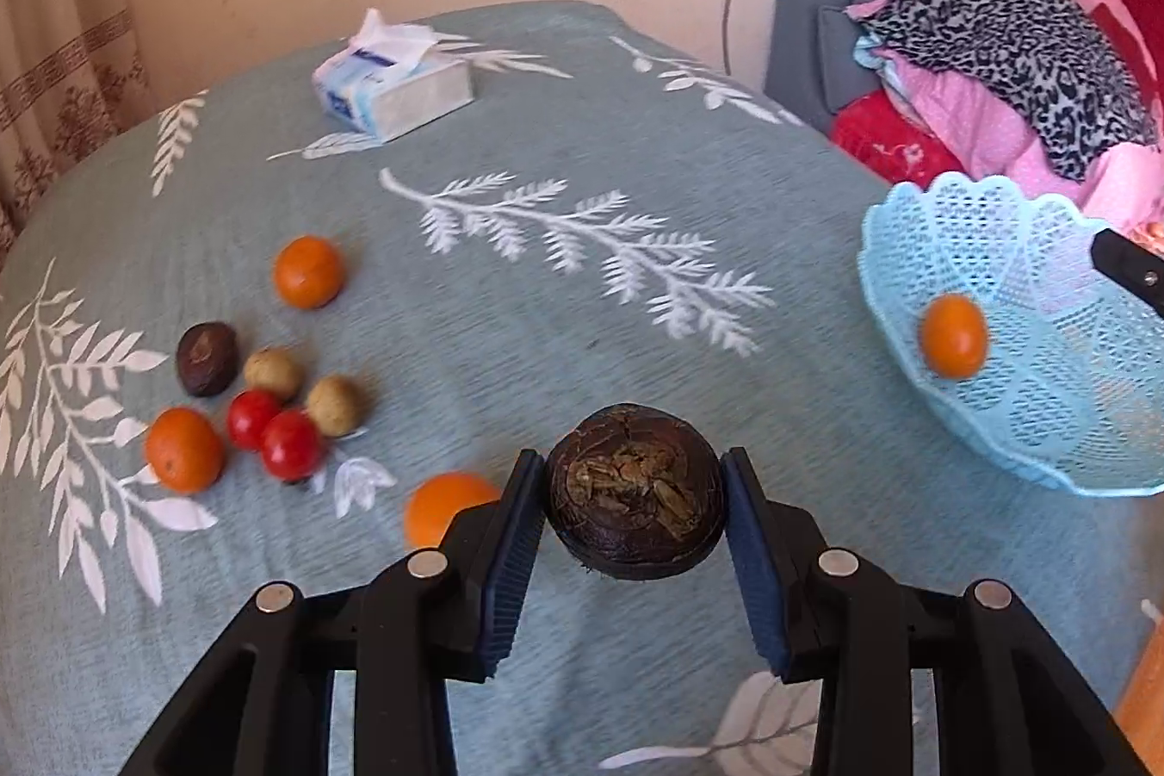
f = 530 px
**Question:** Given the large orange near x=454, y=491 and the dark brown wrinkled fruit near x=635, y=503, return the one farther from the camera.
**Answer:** The large orange.

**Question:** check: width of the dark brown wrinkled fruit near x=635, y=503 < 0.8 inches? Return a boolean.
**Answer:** False

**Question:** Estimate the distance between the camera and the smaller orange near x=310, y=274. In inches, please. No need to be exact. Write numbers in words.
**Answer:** Nine inches.

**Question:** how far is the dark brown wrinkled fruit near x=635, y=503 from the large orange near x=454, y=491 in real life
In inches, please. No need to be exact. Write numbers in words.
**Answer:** Four inches.

